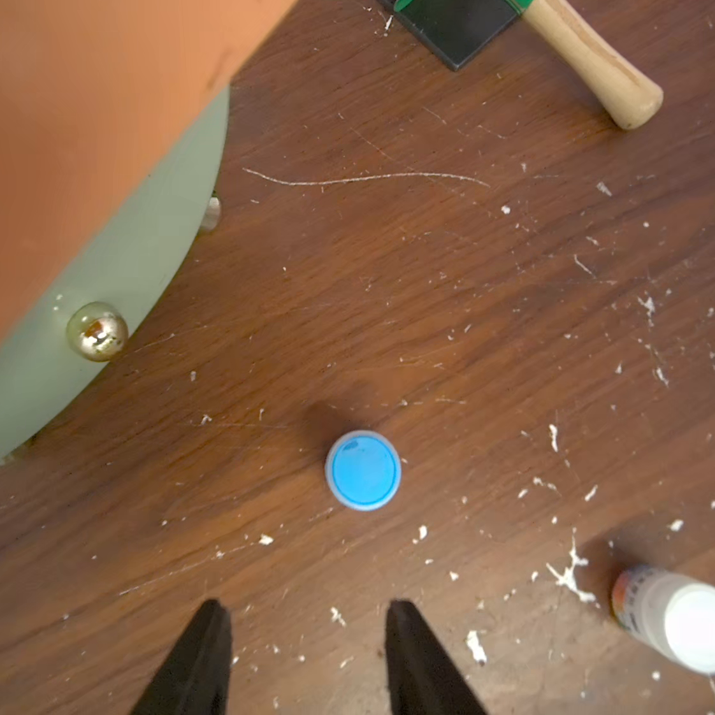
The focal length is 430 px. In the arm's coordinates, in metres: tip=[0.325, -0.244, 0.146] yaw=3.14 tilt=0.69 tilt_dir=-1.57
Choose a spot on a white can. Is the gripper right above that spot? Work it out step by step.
White can: at (673, 612)
Going straight down, the gripper lands at: (302, 529)
Error right in the image ~ 0.159 m
Error up in the image ~ -0.028 m
Image right, in the arm's axes = (cos(yaw), sin(yaw)) = (cos(3.14), sin(3.14)) = (-1.000, 0.002)
Image up, in the arm's axes = (-sin(yaw), cos(yaw)) = (-0.002, -1.000)
Move = error right * image right + error up * image up = 0.159 * (-1.000, 0.002) + (-0.028) * (-0.002, -1.000) = (-0.159, 0.028) m
Goal = tip + move = (0.325, -0.244) + (-0.159, 0.028) = (0.166, -0.216) m
Distance to move = sqrt((-0.159)**2 + 0.028**2) = 0.161 m
Lined up (within 0.02 m)? 0.161 >= 0.02, so no
